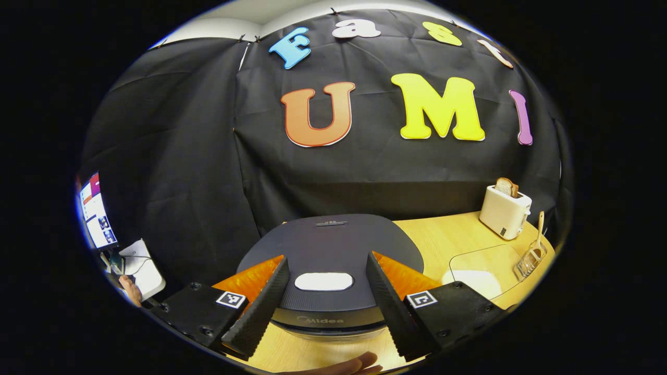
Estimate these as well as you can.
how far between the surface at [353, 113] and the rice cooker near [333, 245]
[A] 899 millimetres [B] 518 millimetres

B

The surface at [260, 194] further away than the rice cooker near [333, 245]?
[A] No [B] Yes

B

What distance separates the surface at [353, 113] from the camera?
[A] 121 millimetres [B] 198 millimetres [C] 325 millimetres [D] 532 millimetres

D

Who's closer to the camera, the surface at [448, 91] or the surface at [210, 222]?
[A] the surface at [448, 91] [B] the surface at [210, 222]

A

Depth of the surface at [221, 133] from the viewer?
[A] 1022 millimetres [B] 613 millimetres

B

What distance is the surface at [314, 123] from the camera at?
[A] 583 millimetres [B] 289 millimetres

A

